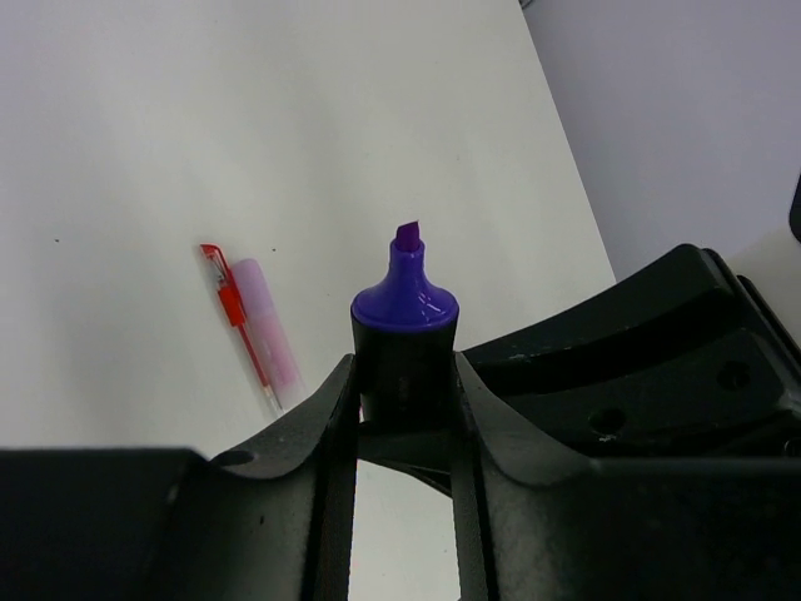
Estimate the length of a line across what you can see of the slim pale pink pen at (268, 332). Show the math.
Real size: about 2.4 cm
Edge pixels: (252, 339), (282, 328)
Size in pixels = sqrt((282 - 252)^2 + (339 - 328)^2) = 32 px
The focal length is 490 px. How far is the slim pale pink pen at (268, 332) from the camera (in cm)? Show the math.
Distance from the camera = focal length * real size / size in pixels = 490 * 2.4 / 32 = 36.8 cm
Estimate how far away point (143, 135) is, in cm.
35.8
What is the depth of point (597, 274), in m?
0.744
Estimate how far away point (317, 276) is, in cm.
42.6
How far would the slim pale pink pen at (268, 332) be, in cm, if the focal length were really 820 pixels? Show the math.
Distance from the camera = focal length * real size / size in pixels = 820 * 2.4 / 32 = 61.5 cm
